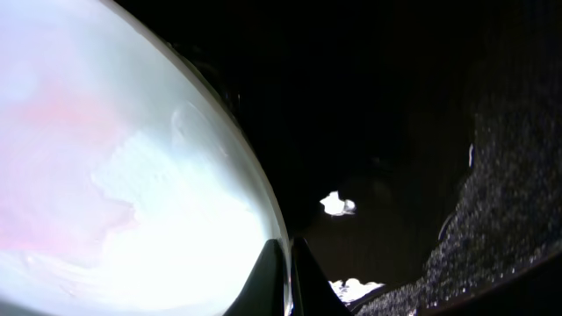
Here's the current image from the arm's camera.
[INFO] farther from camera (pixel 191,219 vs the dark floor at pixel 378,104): Pixel 191,219
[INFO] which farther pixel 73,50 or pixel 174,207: Pixel 174,207
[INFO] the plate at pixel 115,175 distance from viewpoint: 9.6 centimetres
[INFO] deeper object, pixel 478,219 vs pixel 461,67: Pixel 478,219
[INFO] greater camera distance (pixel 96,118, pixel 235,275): Pixel 235,275
